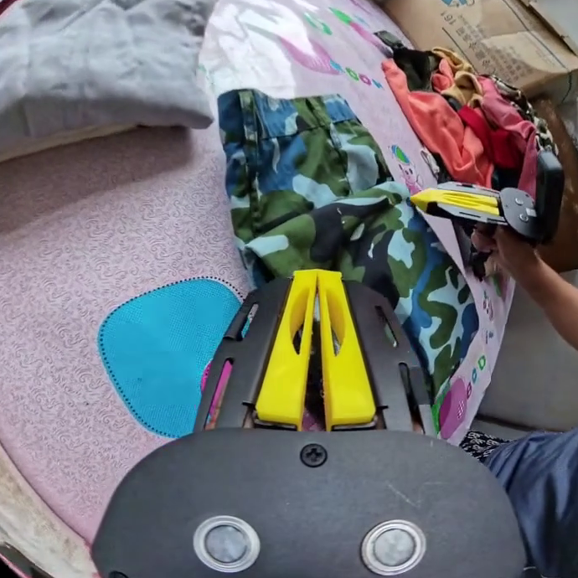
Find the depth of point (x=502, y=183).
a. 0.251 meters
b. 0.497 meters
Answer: b. 0.497 meters
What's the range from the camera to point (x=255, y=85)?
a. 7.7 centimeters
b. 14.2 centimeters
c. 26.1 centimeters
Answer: c. 26.1 centimeters
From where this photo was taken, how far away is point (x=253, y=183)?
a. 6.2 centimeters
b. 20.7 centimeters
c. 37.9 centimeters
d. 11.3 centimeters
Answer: b. 20.7 centimeters
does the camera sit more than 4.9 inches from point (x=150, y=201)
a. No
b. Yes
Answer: b. Yes
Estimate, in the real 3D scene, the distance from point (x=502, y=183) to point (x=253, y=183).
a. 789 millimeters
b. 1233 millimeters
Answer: a. 789 millimeters
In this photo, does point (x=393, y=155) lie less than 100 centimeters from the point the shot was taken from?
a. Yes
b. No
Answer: a. Yes
